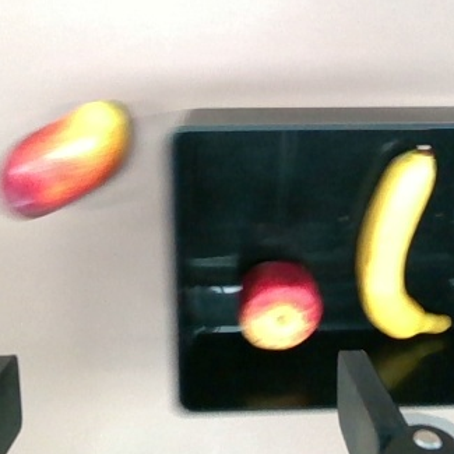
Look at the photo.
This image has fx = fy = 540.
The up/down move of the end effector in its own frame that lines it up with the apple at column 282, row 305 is 8.5 cm down.
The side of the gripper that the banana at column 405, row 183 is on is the right.
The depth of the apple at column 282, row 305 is 45.6 cm.
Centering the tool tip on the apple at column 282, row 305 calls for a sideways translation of 6.6 cm right.
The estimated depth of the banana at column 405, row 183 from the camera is 45.6 cm.
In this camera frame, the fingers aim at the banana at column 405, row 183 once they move up.
